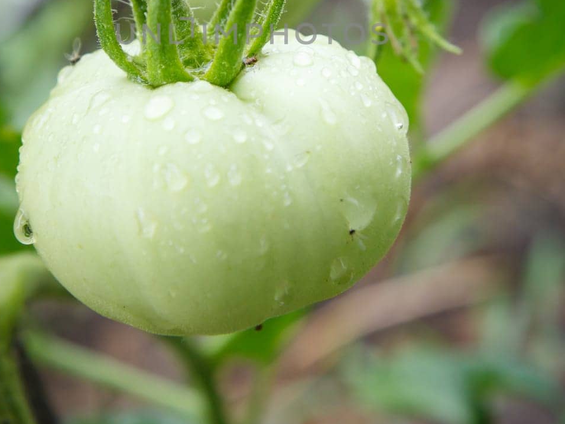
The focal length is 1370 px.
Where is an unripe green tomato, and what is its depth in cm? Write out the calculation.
Position in the image: (214, 189)
Endpoints: (19, 214), (407, 161)
Apparent size = √((407 - 19)² + (214 - 161)²) = 392 px
Actual size ≈ 6.5 cm
Depth = focal length · actual size / apparent size = 1370 · 6.5 / 392 = 22.7 cm
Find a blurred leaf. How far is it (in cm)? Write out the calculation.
Position in the image: (446, 384)
Endpoints: (355, 384), (555, 384)
Apparent size = 555 - 355 = 200 px
Actual size ≈ 7.1 cm
Depth = focal length · actual size / apparent size = 1370 · 7.1 / 200 = 48.6 cm
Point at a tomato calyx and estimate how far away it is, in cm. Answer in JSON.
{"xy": [168, 19], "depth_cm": 22.8}
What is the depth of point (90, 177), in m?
0.22
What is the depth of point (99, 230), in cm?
22.2
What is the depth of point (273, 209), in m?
0.22
